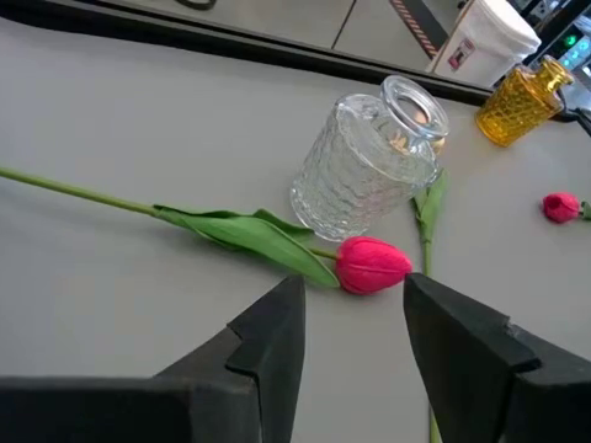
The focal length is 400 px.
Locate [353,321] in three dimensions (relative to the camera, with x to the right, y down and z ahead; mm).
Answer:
(36, 61, 240)

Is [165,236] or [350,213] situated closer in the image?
[165,236]

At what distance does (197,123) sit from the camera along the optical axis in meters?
0.272

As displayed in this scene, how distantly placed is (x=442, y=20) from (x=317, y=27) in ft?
6.023

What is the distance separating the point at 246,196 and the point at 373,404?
144 millimetres

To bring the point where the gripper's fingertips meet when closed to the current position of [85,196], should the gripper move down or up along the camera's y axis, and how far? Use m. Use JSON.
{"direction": "up", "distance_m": 0.032}

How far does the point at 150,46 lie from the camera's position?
29.3 centimetres

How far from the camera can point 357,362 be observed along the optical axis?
225mm

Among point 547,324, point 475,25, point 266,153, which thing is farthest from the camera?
point 475,25

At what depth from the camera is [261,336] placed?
0.228 ft

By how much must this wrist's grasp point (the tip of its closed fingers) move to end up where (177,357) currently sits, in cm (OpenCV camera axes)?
(-6.8, 4.1, 7.2)

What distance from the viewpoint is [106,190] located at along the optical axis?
0.213 metres

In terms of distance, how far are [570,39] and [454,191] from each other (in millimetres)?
5115

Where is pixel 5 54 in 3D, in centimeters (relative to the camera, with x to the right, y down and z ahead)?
(-16.1, -9.3, 22.9)

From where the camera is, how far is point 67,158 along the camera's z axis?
0.212 meters

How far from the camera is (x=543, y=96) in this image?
0.443m

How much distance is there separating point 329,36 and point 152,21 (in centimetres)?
232.0

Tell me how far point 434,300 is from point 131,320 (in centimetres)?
14.3

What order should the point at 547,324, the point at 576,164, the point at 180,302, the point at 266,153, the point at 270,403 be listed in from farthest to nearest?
the point at 576,164 → the point at 547,324 → the point at 266,153 → the point at 180,302 → the point at 270,403

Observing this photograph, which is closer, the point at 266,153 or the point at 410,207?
the point at 266,153

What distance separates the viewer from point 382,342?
242 millimetres

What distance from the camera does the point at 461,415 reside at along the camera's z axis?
0.234 feet

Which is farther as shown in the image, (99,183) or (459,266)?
(459,266)

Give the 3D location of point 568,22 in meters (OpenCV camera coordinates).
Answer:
(2.118, -1.544, 2.980)

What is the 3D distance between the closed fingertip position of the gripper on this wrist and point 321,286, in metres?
0.137

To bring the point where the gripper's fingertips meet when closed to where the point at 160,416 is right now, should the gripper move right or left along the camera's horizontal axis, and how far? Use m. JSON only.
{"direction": "left", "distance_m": 0.028}

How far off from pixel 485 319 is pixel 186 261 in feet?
0.537
